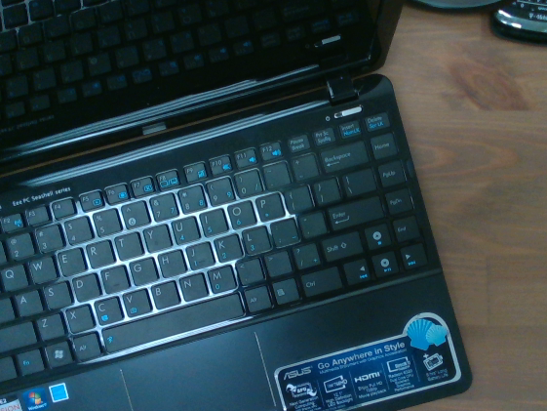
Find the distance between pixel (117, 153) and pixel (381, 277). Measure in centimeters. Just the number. 16.5
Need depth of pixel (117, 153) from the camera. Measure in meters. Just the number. 0.339
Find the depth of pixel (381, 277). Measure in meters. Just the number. 0.329
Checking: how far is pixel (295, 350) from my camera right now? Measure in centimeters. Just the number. 32.8
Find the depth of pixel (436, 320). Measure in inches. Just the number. 12.9
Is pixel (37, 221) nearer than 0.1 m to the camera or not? No.
